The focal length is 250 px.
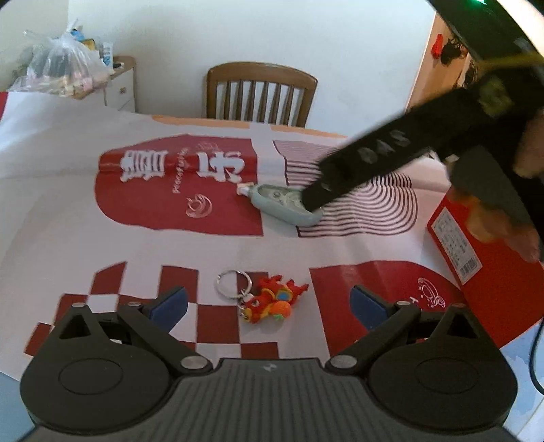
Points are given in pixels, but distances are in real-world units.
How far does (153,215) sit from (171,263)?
6.7 cm

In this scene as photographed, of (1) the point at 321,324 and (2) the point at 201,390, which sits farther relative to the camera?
(1) the point at 321,324

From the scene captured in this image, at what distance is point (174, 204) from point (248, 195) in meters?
0.084

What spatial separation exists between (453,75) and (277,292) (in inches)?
127.66

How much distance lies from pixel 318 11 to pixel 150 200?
39.97 inches

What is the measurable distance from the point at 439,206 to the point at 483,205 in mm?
195

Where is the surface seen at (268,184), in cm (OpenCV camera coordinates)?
(-0.1, -4.9, 29.1)

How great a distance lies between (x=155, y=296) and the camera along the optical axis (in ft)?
0.597

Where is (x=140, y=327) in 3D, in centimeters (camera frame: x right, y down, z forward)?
(-4.4, 3.4, 7.3)

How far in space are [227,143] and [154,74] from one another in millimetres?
800

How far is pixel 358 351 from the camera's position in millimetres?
64

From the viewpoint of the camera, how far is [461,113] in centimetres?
7.7

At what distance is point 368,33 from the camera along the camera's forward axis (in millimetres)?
803

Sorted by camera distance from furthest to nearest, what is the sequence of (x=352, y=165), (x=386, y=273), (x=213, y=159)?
(x=213, y=159), (x=386, y=273), (x=352, y=165)

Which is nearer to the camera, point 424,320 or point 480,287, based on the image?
point 424,320

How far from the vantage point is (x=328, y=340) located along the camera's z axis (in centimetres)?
18.5

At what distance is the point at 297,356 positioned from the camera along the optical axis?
6.80 inches

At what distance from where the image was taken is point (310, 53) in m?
0.872

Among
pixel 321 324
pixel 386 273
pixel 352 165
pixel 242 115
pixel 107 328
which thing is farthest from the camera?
pixel 242 115

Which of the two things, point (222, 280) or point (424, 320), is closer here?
point (424, 320)

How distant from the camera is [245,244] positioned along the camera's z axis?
242mm

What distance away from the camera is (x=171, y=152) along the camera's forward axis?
310mm

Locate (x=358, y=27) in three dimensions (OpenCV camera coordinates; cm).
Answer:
(37.8, -84.6, 78.7)
